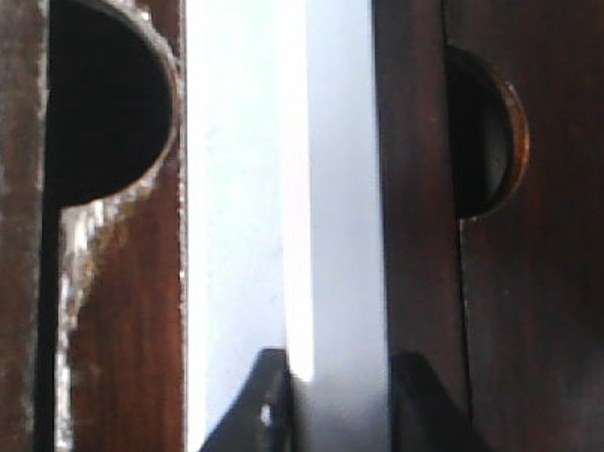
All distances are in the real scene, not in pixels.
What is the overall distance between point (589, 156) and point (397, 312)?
2.53 inches

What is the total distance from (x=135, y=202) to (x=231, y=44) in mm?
34

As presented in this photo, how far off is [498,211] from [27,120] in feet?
0.32

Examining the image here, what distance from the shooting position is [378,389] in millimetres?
102

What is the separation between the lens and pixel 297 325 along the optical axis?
0.342 ft

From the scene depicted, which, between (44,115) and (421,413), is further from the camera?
(44,115)

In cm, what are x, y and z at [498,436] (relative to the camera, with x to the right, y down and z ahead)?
(4.2, 4.4, 15.6)

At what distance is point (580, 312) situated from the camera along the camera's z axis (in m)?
0.17

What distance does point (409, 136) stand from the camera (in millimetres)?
155

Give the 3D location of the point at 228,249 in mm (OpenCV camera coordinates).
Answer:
(-13, 4, 131)

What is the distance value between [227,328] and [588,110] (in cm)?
10.4

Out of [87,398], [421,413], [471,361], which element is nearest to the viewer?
[421,413]

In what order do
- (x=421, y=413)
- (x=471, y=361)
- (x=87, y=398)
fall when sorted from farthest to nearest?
(x=471, y=361), (x=87, y=398), (x=421, y=413)

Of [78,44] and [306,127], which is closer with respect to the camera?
[306,127]

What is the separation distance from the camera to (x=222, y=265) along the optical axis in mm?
130

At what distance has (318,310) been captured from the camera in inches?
4.01

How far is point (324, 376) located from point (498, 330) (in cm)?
7.2

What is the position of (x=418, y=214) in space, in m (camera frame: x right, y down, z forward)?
(0.025, -0.002, 0.153)

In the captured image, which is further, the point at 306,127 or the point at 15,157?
the point at 15,157

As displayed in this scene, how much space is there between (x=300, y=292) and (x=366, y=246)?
0.01m

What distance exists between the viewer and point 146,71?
14.2 cm

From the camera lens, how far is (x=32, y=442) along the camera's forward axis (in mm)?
129

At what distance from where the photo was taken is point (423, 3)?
0.526 ft
